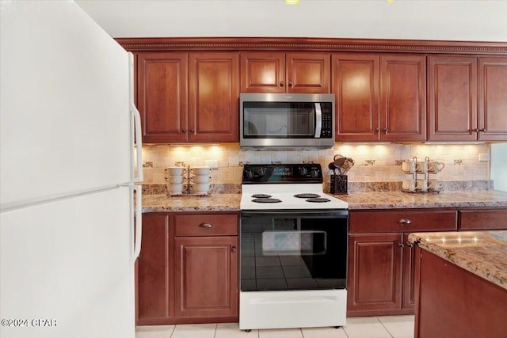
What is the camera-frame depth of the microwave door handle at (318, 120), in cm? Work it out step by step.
Opposite edges: (318, 102), (318, 138)
Real size across the view ≈ 29.4 cm
Size in the image = 138 − 102 = 36 px
Focal length ≈ 260 px
Depth = focal length × real size / size in the image = 260 × 29.4 / 36 = 212.3 cm
